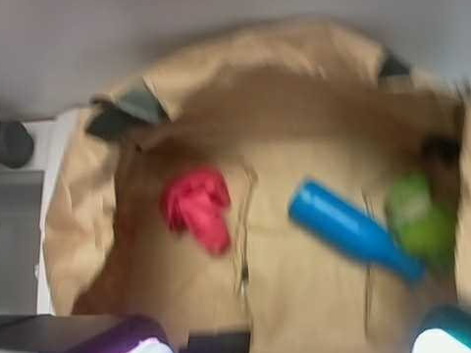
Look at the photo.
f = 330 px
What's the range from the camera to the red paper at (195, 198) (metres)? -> 0.235
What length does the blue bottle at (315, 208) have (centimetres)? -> 12.1
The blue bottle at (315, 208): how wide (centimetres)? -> 3.4
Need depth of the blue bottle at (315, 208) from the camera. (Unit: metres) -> 0.255
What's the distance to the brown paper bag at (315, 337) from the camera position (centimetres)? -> 25.8
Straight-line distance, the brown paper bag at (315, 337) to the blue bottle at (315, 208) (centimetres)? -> 10.4
